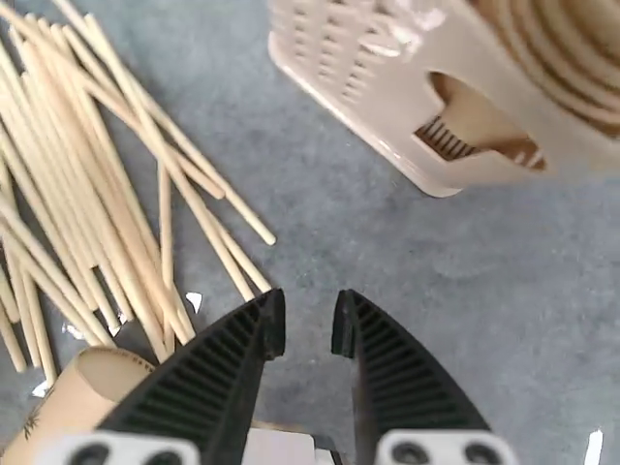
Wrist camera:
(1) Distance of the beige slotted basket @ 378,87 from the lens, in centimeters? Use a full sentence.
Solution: The distance from the camera to the beige slotted basket @ 378,87 is 18.4 cm.
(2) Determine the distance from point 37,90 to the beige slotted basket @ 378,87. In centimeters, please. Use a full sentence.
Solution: From point 37,90 to the beige slotted basket @ 378,87 it is 19.4 cm.
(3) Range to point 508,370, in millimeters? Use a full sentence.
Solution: Point 508,370 sits 271 mm from the camera.
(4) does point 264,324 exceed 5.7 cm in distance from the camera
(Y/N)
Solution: Y.
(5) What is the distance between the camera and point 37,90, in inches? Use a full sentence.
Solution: Relative to the camera, point 37,90 sits at a depth of 9.7 in.
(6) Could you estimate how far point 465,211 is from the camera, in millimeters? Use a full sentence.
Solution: In this image, the depth of point 465,211 is roughly 266 mm.
